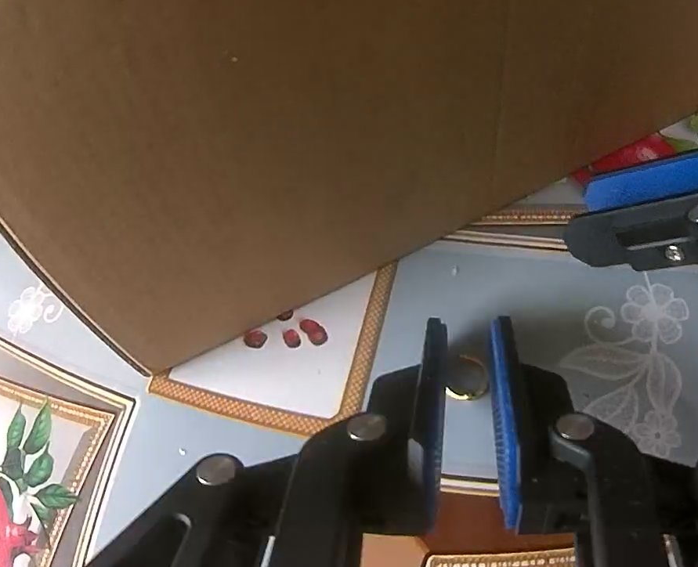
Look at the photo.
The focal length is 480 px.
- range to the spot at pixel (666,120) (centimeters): 15.6
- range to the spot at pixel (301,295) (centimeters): 14.1
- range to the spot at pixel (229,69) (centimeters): 7.9
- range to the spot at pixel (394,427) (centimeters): 8.4
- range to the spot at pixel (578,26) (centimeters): 10.0
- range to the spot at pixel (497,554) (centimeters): 9.7
